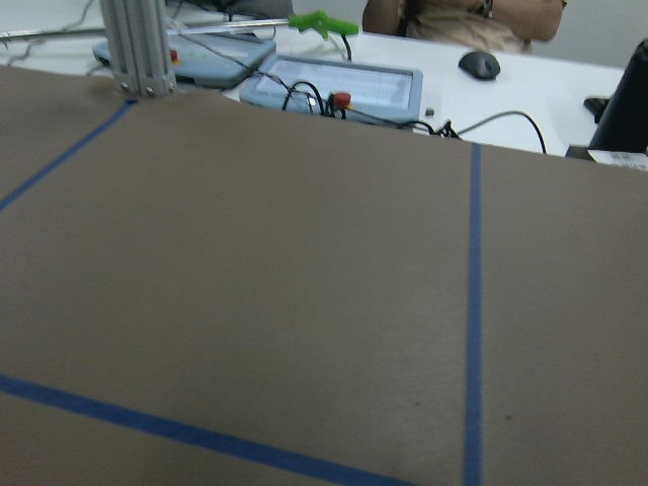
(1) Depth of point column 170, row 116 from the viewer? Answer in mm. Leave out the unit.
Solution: 533
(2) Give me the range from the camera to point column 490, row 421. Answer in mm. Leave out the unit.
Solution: 276
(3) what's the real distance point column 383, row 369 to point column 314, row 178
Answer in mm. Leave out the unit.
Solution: 218
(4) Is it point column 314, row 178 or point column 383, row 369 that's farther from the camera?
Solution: point column 314, row 178
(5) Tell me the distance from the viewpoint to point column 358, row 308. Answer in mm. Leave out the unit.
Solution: 336
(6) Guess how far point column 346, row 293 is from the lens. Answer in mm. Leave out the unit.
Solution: 346
